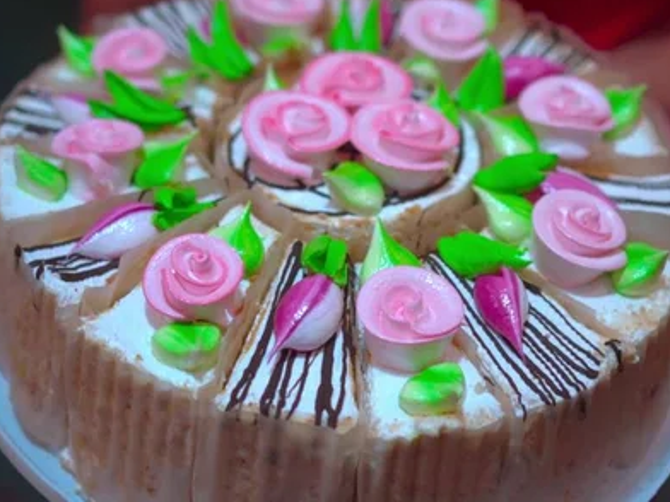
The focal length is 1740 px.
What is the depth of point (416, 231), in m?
0.628
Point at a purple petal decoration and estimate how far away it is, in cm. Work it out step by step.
Location: (503, 304)
Edge pixels: (493, 275), (522, 356)
Size in the image = √((522 - 493)² + (356 - 275)²) = 86 px
Actual size ≈ 2.9 cm
Depth = focal length × actual size / size in the image = 1740 × 2.9 / 86 = 58.7 cm
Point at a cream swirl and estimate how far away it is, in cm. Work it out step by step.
Location: (356, 79)
Edge pixels: (301, 75), (411, 84)
Size in the image = √((411 - 301)² + (84 - 75)²) = 110 px
Actual size ≈ 4.2 cm
Depth = focal length × actual size / size in the image = 1740 × 4.2 / 110 = 66.4 cm
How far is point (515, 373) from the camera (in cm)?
57.7
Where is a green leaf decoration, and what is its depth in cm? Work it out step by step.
Location: (135, 105)
Edge pixels: (89, 101), (185, 118)
Size in the image = √((185 - 89)² + (118 - 101)²) = 97 px
Actual size ≈ 3.7 cm
Depth = focal length × actual size / size in the image = 1740 × 3.7 / 97 = 66.4 cm
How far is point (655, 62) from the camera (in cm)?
76.7
